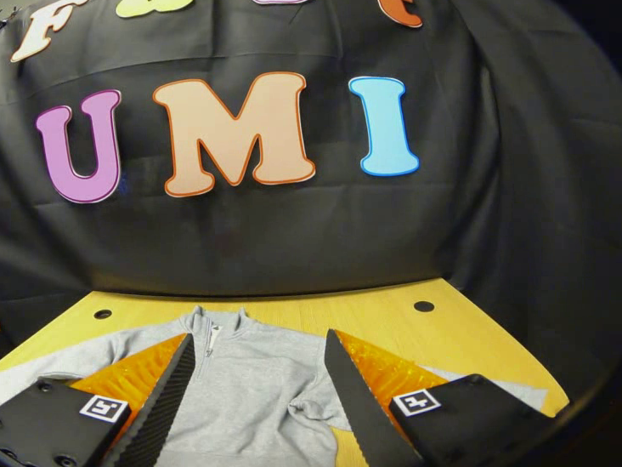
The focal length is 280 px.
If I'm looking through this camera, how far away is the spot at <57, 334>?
16.4 inches

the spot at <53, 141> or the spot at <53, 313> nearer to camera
the spot at <53, 141>

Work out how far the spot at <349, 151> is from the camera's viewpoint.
26.6 inches

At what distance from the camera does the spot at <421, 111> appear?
27.4 inches

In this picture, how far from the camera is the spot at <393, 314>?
26.4 inches

